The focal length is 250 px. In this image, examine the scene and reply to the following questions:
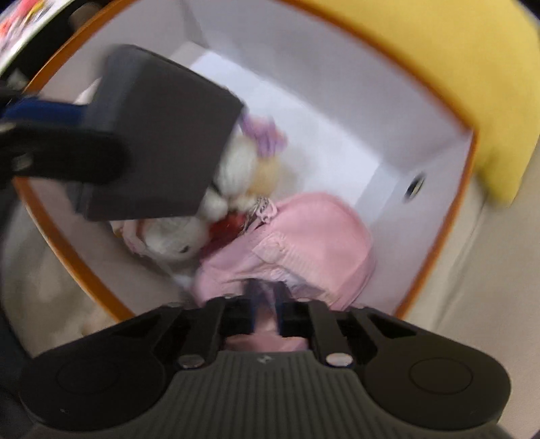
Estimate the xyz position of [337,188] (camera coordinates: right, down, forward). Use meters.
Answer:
(0.061, -0.039, 0.219)

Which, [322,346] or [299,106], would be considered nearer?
[322,346]

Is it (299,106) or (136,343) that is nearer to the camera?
(136,343)

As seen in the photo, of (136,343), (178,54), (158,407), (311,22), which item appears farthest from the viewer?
(178,54)

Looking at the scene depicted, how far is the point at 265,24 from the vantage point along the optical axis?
13.3 cm

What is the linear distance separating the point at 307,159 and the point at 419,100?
0.115 metres

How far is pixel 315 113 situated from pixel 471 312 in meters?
0.274

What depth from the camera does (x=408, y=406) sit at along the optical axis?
36 mm

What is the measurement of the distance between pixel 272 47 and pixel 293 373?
0.672 feet

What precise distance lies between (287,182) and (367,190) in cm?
7.5

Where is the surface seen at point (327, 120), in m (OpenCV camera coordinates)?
(0.055, -0.105, 0.214)

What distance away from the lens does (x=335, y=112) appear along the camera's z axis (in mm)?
198

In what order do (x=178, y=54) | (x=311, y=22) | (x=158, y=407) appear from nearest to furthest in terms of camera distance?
1. (x=158, y=407)
2. (x=311, y=22)
3. (x=178, y=54)

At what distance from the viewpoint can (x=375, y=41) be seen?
111 mm

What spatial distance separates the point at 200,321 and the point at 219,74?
22.4cm

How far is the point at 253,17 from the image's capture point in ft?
0.422

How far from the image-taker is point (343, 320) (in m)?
0.084

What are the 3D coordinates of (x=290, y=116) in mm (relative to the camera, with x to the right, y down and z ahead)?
(19, -110, 220)

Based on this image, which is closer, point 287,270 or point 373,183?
point 287,270

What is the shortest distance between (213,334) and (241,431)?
3.6 centimetres

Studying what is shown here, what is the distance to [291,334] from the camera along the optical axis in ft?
0.304

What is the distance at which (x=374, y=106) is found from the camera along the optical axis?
165 mm

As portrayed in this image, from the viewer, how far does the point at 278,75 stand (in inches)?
7.34
